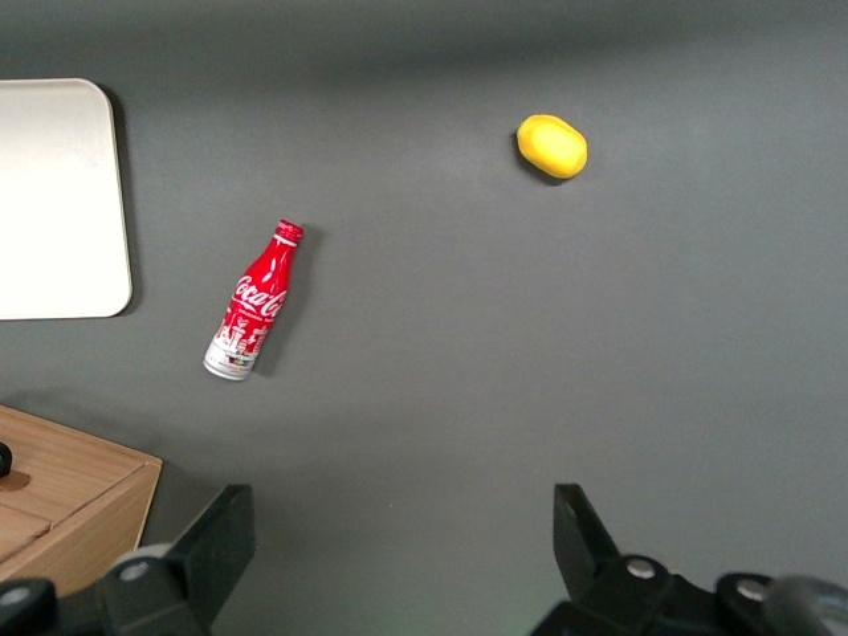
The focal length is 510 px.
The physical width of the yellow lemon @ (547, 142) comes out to 5.4 centimetres.
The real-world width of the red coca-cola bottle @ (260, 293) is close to 5.0 centimetres.
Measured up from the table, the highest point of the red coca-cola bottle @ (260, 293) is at 5.4 centimetres.
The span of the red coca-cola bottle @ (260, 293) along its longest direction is 18.6 centimetres.
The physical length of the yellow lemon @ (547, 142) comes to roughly 8.0 centimetres.
